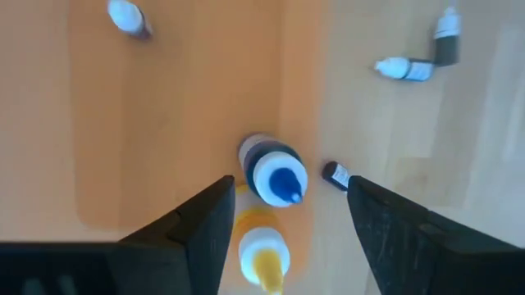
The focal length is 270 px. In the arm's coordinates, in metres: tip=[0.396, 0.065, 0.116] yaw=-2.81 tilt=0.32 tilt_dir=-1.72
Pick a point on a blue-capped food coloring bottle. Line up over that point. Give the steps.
Blue-capped food coloring bottle: pixel (276, 174)
Where the gripper would land: (278, 182)
Offset right in the picture ≈ 0.000 m
Offset up in the picture ≈ 0.003 m
Picture right, in the arm's axes = (cos(yaw), sin(yaw)) = (cos(-2.81), sin(-2.81)) = (-0.946, -0.326)
Picture up, in the arm's axes = (-sin(yaw), cos(yaw)) = (0.326, -0.946)
Move = offset right × picture right + offset up × picture up = 0.000 × (-0.946, -0.326) + 0.003 × (0.326, -0.946) = (0.001, -0.003) m
New position = tip + move = (0.396, 0.065) + (0.001, -0.003) = (0.397, 0.062) m
Distance to move = √(0.001² + (-0.003)²) = 0.003 m
Lined up already (within 0.02 m)? 0.003 < 0.02, so yes
